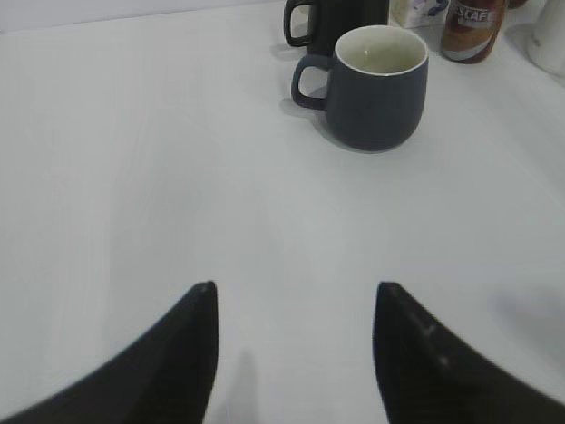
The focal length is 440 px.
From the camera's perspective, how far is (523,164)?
390 millimetres

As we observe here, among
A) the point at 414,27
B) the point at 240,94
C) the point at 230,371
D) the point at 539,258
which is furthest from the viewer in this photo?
the point at 414,27

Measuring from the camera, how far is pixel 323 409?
0.873 feet

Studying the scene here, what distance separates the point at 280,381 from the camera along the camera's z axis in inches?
10.90

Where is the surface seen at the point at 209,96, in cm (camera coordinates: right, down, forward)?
(-7.7, -12.2, 46.6)

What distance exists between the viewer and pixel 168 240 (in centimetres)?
34.7

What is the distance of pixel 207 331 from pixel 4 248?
0.309 metres

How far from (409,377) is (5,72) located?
1.856 feet

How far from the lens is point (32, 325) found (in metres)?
0.305

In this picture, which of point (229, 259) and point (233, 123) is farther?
point (233, 123)

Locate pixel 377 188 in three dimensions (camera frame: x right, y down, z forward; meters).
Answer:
(0.080, -0.020, 0.376)

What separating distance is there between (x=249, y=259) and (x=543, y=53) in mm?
396

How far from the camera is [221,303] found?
1.020 feet

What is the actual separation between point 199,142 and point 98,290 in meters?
0.164

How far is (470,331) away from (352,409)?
94 mm

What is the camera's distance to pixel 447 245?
1.105ft

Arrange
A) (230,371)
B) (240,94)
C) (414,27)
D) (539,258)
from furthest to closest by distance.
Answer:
(414,27), (240,94), (539,258), (230,371)

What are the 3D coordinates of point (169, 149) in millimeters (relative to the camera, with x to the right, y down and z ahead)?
(-105, -58, 414)

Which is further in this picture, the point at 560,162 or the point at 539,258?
the point at 560,162

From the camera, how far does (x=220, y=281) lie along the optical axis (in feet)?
1.058

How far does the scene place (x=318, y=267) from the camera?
328mm

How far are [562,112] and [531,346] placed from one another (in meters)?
0.262

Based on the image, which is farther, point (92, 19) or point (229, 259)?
point (92, 19)
